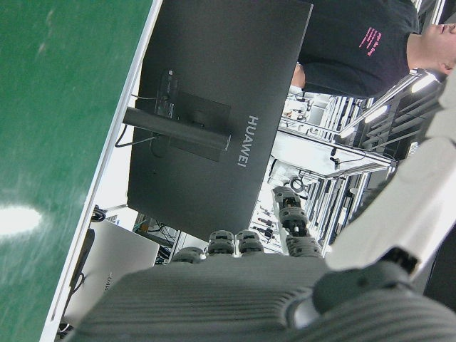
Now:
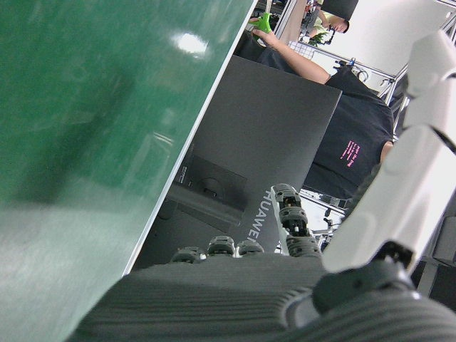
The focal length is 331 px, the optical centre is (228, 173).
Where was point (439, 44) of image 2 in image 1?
out of view
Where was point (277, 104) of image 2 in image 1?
[251, 27]
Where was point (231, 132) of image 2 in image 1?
[210, 63]
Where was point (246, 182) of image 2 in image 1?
[230, 111]
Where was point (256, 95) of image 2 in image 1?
[230, 21]
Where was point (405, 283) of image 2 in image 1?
on the gripper
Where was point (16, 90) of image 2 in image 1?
out of view
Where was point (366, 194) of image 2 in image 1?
on the gripper
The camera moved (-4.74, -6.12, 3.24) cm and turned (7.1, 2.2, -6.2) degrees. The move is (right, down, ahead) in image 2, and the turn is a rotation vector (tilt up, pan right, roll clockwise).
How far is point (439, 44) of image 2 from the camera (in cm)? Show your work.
In image 1: out of view, so can't triangulate
Depth: about 9.0 cm
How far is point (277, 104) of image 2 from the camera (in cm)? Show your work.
In image 1: (251, 27)
Lens distortion: small
With the camera's turn undone = (251, 27) rotated by (-7.1, -2.2, 6.2) degrees = (250, 76)
Disparity in y = 76 - 104 = -28 px
Pixels from centre = 76 - 173 = -97 px
Depth = (focal length * move down - pixels from centre * move ahead) / disparity = (331 * (-6.12) - (-97) * 3.24) / (-28) = (-2025.72 - (-314.28)) / (-28) = -1711.44 / (-28) = 61.1 cm
